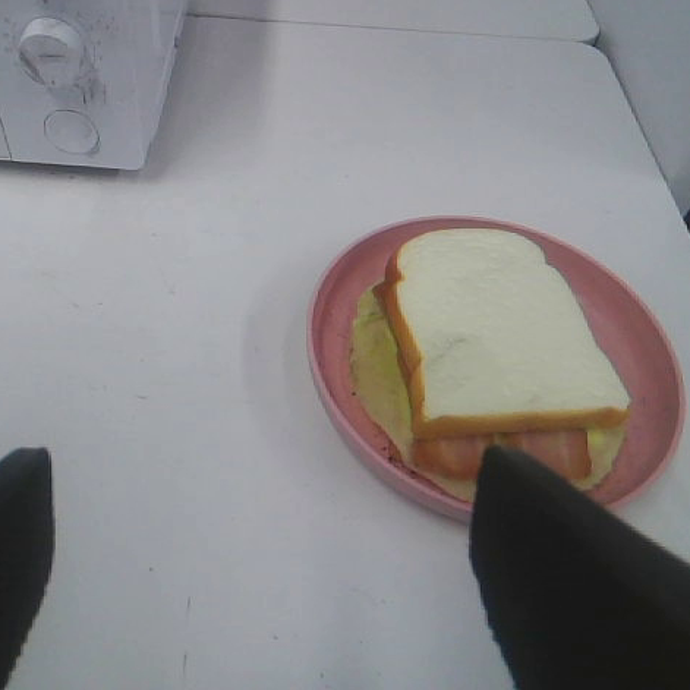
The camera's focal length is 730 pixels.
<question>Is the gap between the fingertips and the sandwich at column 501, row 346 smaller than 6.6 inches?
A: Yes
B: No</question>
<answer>B</answer>
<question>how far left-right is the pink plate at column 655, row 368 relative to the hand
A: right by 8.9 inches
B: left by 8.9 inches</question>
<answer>A</answer>
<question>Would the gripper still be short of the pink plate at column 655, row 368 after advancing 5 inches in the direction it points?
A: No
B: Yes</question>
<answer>B</answer>
